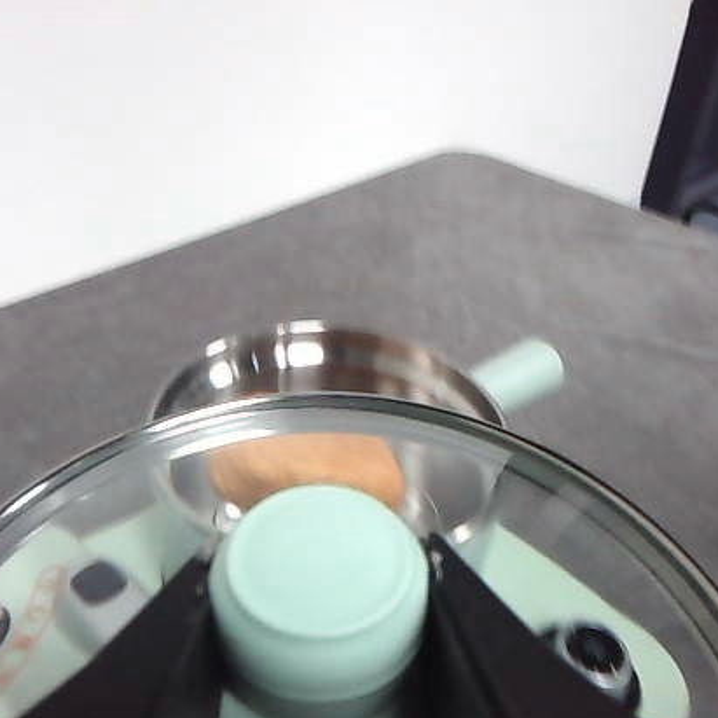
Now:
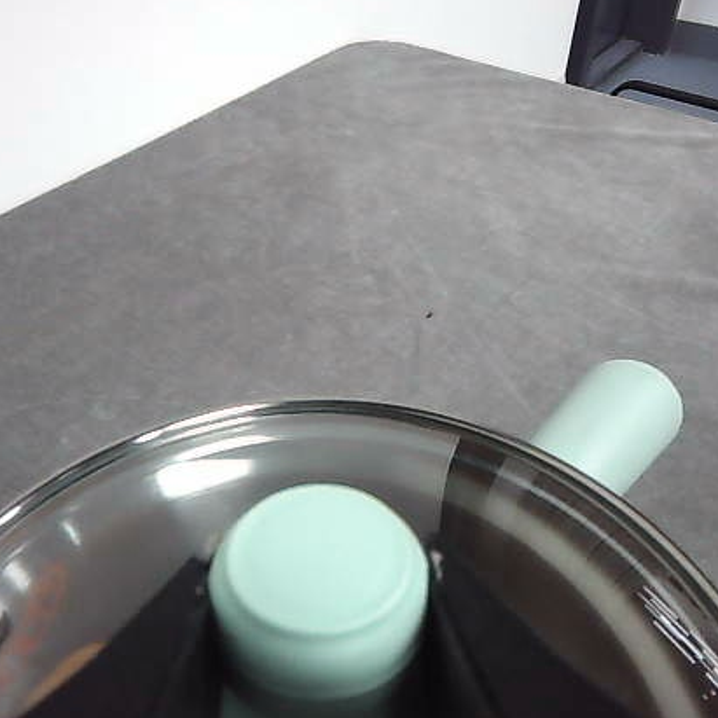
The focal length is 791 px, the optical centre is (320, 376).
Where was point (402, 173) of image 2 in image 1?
[463, 248]
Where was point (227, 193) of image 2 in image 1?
[333, 247]
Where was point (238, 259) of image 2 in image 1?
[334, 290]
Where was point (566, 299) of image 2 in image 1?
[561, 343]
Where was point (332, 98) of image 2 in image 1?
[422, 190]
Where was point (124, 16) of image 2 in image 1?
[280, 120]
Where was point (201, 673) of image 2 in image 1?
on the gripper
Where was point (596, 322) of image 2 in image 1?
[579, 360]
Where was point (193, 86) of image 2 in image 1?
[319, 171]
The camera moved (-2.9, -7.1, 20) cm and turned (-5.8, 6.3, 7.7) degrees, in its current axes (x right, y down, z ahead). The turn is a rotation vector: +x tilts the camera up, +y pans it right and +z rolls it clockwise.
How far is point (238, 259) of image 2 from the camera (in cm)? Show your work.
Same point in image 1: (334, 290)
Lens distortion: small
Without the rotation = (334, 290) rotated by (5.8, -6.3, -7.7) degrees = (229, 212)
Parallax in y = 212 - 259 = -47 px
Pixels from centre = 212 - 376 = -164 px
Depth = (focal length * move down - pixels from centre * move ahead) / parallax = (791 * (-7.1) - (-164) * 20) / (-47) = (-5616.1 - (-3280)) / (-47) = -2336.1 / (-47) = 49.7 cm
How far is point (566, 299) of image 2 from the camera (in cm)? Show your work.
Same point in image 1: (561, 343)
Lens distortion: small
Without the rotation = (561, 343) rotated by (5.8, -6.3, -7.7) degrees = (459, 238)
Parallax in x = 459 - 566 = -107 px
Pixels from centre = 459 - 320 = 139 px
Depth = (focal length * move right - pixels from centre * move ahead) / parallax = (791 * (-2.9) - 139 * 20) / (-107) = (-2293.9 - 2780) / (-107) = -5073.9 / (-107) = 47.4 cm
